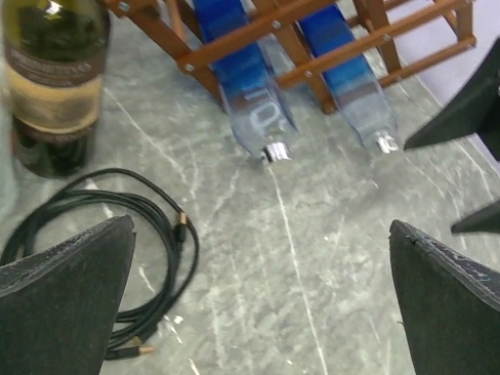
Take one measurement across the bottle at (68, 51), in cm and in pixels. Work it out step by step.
Physical span ≈ 7.1 cm
Edge pixels: (4, 56), (107, 48)
Apparent span = √((107 - 4)² + (56 - 48)²) = 103 px
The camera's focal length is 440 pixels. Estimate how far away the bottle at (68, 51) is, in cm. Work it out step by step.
Distance = focal length × physical span / apparent span = 440 × 7.1 / 103 = 30.3 cm
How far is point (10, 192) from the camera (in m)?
0.391
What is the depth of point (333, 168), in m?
0.604
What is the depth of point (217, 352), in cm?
41.8
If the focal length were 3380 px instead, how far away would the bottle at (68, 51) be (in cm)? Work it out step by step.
Distance = focal length × physical span / apparent span = 3380 × 7.1 / 103 = 233.0 cm
